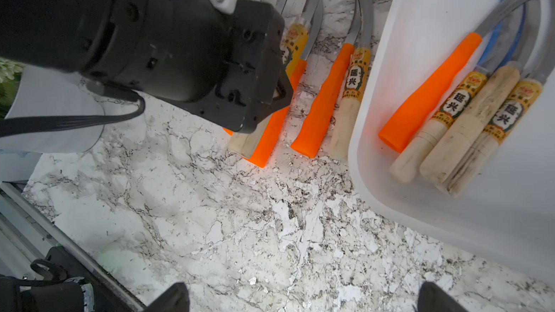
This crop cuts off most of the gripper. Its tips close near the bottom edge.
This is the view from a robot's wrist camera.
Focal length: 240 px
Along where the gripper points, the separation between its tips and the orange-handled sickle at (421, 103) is 20 centimetres.
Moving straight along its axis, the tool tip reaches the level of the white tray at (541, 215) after 11 centimetres.
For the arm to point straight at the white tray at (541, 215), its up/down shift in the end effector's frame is 5 centimetres down.
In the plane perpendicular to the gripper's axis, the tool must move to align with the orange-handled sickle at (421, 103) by 13 centimetres to the right and 2 centimetres up.
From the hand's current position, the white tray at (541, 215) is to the right.
